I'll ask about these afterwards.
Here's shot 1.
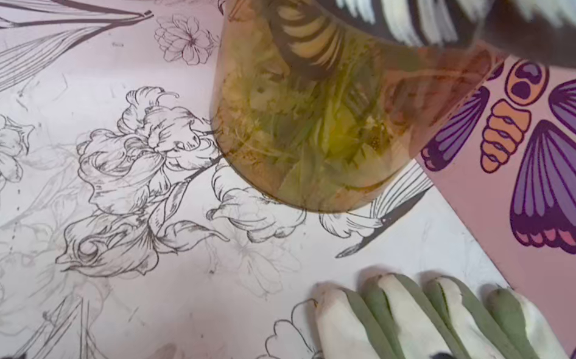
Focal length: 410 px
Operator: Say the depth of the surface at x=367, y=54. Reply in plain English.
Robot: The depth is 19.4 cm.
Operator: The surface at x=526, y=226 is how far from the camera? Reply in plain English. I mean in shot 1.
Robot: It's 32.6 cm away.
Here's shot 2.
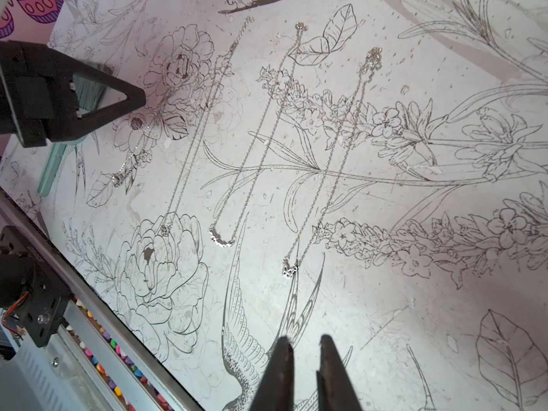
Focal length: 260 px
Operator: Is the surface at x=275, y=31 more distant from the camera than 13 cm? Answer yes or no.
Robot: Yes.
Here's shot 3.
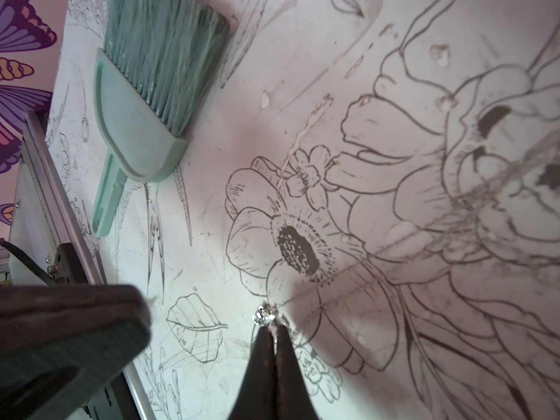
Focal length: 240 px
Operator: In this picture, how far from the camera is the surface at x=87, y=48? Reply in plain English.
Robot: 20.6 cm from the camera.
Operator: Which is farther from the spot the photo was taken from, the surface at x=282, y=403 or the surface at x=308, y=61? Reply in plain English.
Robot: That's the surface at x=308, y=61.
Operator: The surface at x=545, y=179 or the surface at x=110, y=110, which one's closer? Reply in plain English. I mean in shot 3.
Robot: Closer: the surface at x=545, y=179
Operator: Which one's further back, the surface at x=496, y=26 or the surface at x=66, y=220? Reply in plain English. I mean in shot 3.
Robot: It's the surface at x=66, y=220.
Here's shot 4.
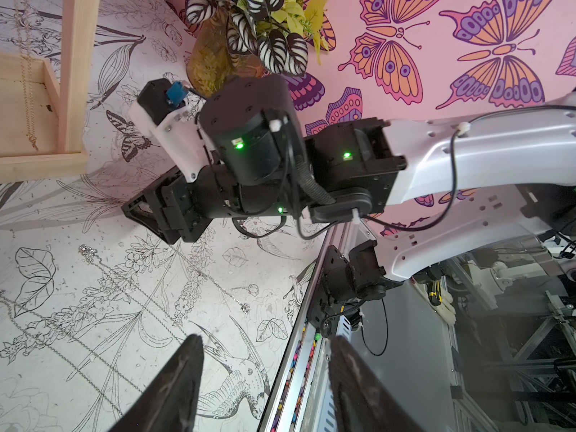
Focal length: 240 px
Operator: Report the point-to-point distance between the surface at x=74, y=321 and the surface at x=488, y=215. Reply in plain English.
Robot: roughly 49.3 cm
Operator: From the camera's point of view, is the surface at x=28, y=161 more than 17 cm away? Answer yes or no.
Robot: Yes.
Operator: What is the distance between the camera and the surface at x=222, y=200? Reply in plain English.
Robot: Approximately 24.6 cm.
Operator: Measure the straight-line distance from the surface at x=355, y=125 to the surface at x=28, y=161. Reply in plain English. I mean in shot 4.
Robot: The distance is about 34.5 cm.
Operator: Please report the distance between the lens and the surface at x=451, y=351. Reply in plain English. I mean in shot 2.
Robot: I'd estimate 15.1 cm.
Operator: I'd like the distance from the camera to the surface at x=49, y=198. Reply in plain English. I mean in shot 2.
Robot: It's roughly 41.7 cm from the lens.
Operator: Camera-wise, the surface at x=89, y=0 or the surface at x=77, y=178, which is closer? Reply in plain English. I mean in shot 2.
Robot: Going with the surface at x=77, y=178.
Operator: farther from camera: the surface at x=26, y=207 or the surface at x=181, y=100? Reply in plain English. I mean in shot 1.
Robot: That would be the surface at x=181, y=100.
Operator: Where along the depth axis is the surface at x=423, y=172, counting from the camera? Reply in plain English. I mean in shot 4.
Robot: Somewhere near 21.7 cm.
